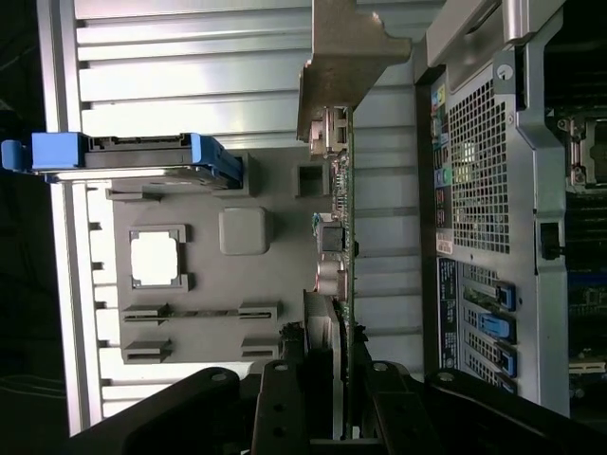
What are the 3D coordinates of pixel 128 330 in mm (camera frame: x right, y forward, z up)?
(-172, 367, -97)

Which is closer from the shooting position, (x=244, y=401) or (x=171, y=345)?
(x=244, y=401)

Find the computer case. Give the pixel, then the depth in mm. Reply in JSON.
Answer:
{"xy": [479, 191], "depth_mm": 265}

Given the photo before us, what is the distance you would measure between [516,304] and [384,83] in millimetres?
238

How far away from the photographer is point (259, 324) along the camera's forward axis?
36.4 cm

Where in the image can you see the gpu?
(344, 191)

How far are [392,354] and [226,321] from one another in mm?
167

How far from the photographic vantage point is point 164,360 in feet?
1.210

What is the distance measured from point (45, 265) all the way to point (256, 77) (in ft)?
3.936

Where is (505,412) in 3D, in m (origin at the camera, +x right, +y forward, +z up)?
(0.047, 0.085, -0.042)

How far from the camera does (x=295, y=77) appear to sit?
36.2 centimetres

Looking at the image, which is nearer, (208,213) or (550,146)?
(550,146)

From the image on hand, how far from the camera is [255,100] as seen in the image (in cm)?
36.4

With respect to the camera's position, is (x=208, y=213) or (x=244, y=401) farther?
(x=208, y=213)

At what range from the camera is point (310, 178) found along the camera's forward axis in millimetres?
336

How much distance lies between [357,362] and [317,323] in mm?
23

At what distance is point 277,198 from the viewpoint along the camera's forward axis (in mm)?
362

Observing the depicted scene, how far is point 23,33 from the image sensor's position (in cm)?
120.1

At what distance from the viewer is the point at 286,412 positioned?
0.273ft
